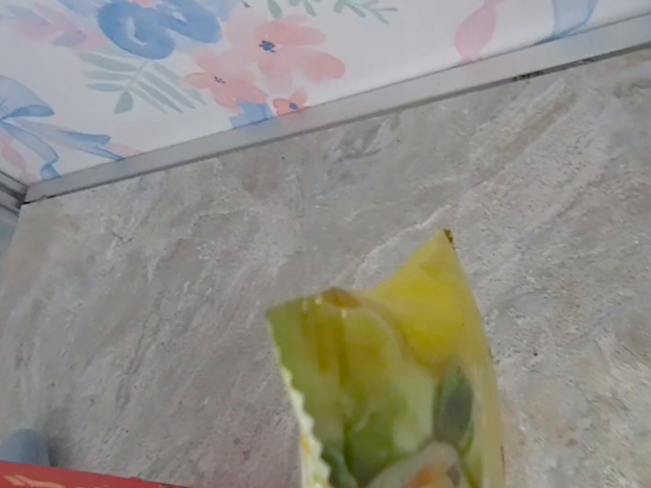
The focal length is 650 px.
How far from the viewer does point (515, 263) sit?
395 millimetres

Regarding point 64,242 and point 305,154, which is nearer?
point 305,154

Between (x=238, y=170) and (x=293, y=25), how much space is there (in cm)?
13.3

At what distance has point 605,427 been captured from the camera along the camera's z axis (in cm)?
32.9

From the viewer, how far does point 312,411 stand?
3.42 inches

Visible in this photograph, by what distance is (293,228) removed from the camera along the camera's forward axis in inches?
20.15

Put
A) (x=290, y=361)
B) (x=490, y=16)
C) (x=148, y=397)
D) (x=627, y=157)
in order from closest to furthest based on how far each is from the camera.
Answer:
(x=290, y=361) → (x=627, y=157) → (x=490, y=16) → (x=148, y=397)

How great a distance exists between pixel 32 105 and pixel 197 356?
31.8 cm

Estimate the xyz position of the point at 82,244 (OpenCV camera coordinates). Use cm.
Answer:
(-24.4, 0.0, 66.7)

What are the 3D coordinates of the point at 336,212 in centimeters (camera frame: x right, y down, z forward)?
(0.8, -2.2, 49.3)

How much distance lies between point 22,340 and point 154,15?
34.1 cm

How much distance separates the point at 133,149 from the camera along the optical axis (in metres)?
0.695

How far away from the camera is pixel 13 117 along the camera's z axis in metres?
0.681

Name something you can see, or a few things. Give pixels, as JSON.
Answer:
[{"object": "yellow packet", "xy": [406, 437]}]

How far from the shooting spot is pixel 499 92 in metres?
0.451

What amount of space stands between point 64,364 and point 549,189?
17.88 inches

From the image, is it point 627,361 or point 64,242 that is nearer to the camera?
point 627,361

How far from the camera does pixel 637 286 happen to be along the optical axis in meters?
0.348
